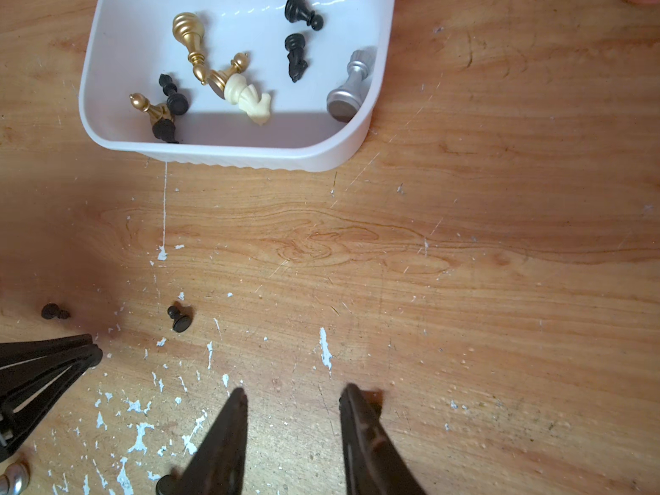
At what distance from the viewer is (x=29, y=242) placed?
0.296 m

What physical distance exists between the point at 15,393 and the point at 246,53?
312 millimetres

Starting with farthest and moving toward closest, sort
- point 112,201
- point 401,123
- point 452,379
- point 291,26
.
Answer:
point 112,201, point 291,26, point 401,123, point 452,379

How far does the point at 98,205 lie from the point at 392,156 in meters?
0.305

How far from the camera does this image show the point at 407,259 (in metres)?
0.219

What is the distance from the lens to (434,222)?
8.60 inches

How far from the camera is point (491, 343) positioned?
0.675 ft

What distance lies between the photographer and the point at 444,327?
212 mm

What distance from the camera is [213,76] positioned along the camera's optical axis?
0.235 meters

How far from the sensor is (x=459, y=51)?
22.5 cm

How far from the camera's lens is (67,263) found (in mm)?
282

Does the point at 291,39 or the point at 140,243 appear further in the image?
the point at 140,243

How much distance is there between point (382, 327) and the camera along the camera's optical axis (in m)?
0.219

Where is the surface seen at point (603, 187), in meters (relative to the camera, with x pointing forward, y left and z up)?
(0.202, -0.171, 0.036)

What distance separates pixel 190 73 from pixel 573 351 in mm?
371

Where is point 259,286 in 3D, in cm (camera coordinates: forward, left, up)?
(23.9, 6.2, -3.1)

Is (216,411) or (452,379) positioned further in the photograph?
(216,411)

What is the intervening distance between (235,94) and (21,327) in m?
0.346

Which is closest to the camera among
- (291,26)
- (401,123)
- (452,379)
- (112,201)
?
(452,379)

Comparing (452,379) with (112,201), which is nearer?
(452,379)

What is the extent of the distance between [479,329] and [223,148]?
0.206 m

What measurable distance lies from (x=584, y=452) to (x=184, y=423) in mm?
284

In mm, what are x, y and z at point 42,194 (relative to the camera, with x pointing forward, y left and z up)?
(298, 343, 59)
